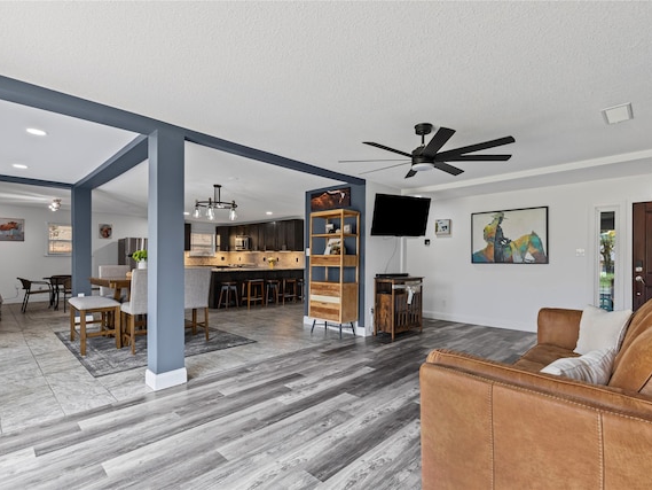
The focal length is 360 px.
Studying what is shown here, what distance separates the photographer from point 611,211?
4.96 metres

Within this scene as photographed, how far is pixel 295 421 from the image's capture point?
2.53 m

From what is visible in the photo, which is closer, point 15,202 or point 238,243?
point 15,202

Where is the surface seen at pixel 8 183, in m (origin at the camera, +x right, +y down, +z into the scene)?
(-4.97, -0.97, 5.78)

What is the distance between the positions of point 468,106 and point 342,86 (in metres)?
1.04

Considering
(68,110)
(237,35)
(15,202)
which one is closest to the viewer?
(237,35)

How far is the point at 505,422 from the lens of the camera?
1196 millimetres

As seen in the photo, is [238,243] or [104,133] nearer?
[104,133]

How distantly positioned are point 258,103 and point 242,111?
22cm

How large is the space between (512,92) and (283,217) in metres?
8.33

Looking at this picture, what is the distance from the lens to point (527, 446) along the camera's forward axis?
1150 mm

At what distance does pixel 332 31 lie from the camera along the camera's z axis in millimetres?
1887

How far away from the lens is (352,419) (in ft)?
8.39

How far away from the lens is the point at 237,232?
11965mm

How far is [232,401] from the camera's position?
9.46ft

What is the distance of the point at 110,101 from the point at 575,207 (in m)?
5.87

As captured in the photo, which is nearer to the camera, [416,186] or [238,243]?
[416,186]

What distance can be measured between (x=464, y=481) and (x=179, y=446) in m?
1.72

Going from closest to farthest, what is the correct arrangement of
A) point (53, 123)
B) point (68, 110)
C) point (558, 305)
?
point (68, 110)
point (53, 123)
point (558, 305)

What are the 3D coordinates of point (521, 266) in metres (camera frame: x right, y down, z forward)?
(3.15, 0.35, 5.65)

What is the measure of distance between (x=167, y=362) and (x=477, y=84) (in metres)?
3.32

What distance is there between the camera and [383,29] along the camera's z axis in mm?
1859

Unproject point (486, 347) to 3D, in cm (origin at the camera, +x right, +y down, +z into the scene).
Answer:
(209, 133, 459)
